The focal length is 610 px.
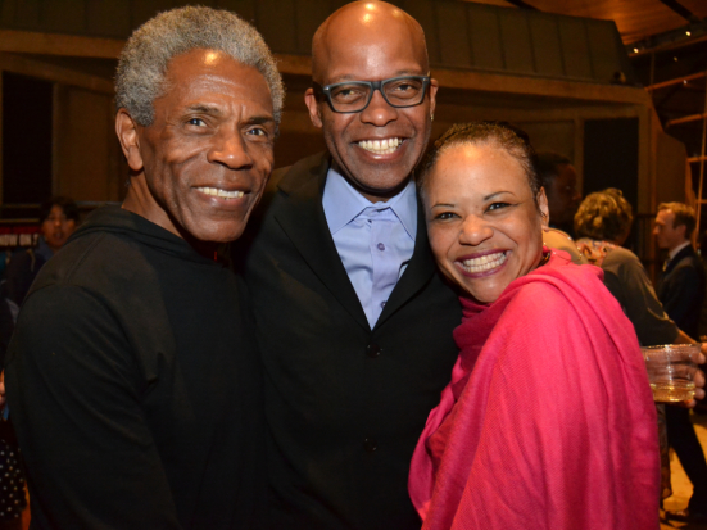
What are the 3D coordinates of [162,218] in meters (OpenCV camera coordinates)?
(-0.44, -0.11, 1.42)

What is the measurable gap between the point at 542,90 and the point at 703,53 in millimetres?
7316

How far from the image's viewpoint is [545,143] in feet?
32.7

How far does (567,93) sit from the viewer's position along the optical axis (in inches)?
358

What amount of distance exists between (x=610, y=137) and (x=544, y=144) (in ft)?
3.27

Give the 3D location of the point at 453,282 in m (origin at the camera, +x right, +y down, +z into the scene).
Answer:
(0.27, 0.05, 1.67)

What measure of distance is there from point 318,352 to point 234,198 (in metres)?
0.52

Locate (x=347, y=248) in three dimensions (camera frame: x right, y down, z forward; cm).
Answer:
(-2, -5, 185)

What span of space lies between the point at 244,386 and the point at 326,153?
90 centimetres

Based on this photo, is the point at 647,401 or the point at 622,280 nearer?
the point at 647,401

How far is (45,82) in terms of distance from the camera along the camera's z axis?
22.5ft

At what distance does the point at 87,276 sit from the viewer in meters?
1.16

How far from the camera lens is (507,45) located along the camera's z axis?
8964 mm

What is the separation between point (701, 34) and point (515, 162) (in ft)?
41.5

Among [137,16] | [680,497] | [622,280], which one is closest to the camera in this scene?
[622,280]

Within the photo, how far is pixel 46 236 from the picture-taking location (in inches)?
181

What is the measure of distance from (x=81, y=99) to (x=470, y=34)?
5.29 meters

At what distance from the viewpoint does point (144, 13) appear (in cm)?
712

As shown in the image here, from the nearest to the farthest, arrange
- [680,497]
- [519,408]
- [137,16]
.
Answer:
[519,408] < [680,497] < [137,16]

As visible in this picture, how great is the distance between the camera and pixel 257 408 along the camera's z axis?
1494 mm

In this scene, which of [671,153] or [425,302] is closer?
[425,302]

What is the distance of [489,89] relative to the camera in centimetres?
856

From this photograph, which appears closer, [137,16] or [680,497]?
[680,497]
